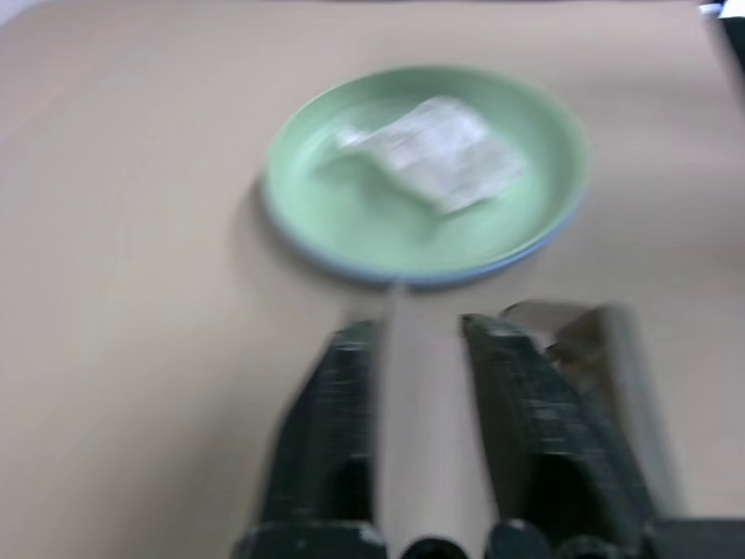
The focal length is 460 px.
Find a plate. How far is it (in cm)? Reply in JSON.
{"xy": [332, 203], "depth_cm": 27.0}
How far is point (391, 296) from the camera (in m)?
0.23
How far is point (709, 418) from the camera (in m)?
0.19
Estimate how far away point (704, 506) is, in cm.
16.9
